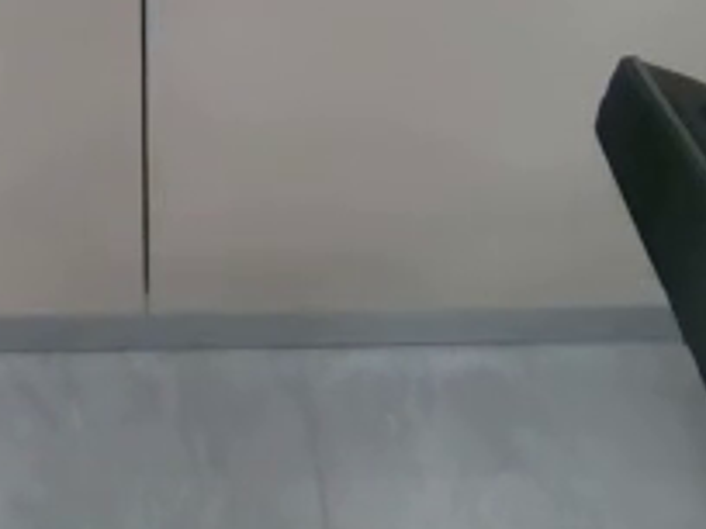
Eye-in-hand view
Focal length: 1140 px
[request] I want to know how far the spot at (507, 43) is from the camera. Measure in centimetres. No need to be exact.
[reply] 63cm
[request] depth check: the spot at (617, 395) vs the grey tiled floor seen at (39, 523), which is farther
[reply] the spot at (617, 395)
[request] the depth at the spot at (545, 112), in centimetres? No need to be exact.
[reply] 68cm
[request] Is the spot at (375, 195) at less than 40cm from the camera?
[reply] no
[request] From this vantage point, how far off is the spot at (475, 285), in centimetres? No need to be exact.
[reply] 79cm
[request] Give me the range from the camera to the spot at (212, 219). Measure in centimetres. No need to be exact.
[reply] 70cm
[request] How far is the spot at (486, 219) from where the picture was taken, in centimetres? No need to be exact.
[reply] 74cm
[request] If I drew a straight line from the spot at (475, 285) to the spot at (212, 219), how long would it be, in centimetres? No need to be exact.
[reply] 20cm
